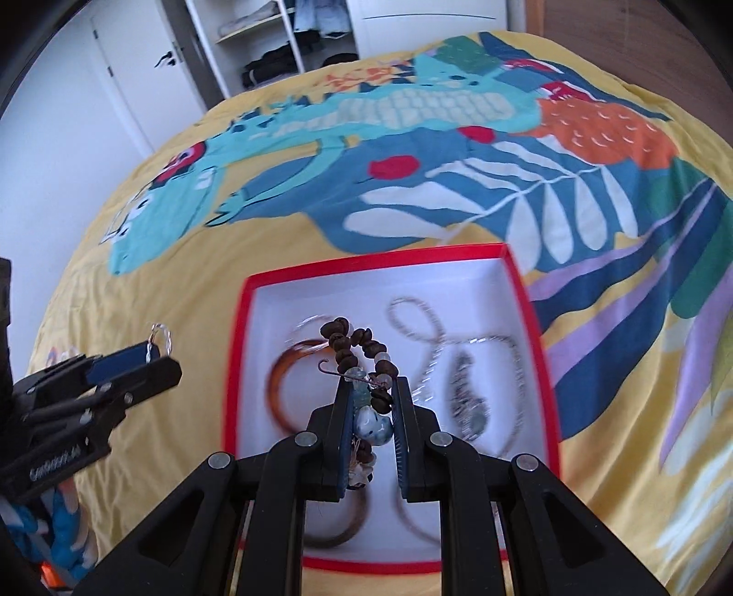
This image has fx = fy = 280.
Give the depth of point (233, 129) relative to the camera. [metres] 0.502 meters
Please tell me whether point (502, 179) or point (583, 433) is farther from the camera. point (502, 179)
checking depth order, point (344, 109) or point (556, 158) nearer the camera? point (556, 158)
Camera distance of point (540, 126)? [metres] 0.311 meters
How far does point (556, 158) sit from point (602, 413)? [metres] 0.310 meters
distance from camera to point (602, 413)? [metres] 0.140 meters
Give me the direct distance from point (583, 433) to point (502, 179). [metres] 0.259 meters
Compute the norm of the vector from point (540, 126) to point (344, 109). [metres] 0.352 meters
